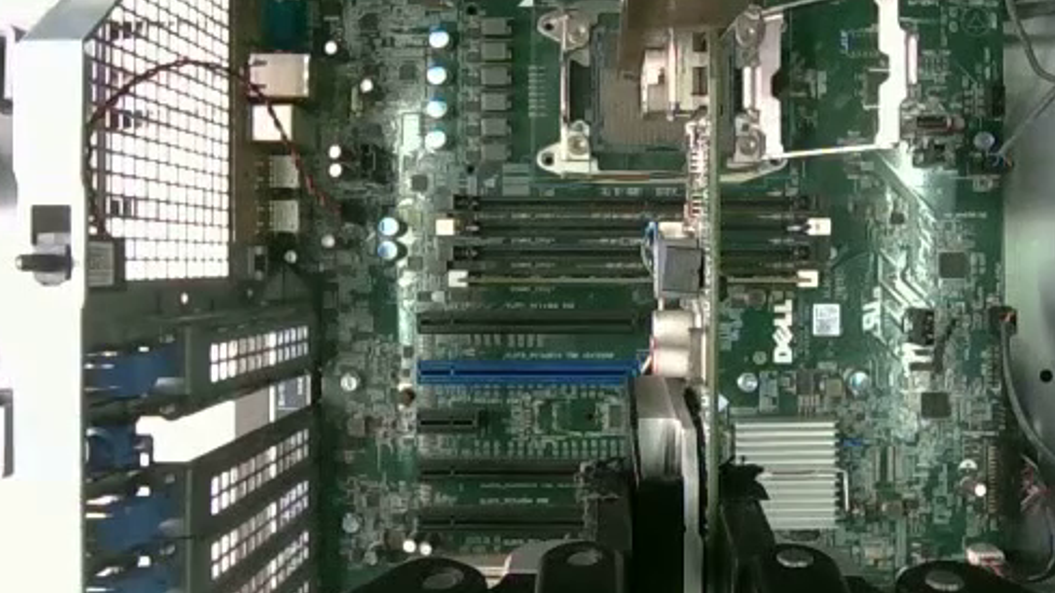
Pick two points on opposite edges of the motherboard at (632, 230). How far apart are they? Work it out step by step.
True size ≈ 30.0 cm
Edges: (274, 240), (1000, 221)
Size in pixels = √((1000 − 274)² + (240 − 221)²) = 726 px
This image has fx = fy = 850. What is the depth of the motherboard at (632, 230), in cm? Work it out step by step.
Depth = focal length × true size ÷ size in pixels = 850 × 30.0 ÷ 726 = 35.1 cm
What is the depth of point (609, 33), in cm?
35.2
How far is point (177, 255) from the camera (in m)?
0.279
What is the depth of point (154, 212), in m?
0.263
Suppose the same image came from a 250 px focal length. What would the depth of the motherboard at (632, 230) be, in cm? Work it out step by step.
Depth = focal length × true size ÷ size in pixels = 250 × 30.0 ÷ 726 = 10.3 cm
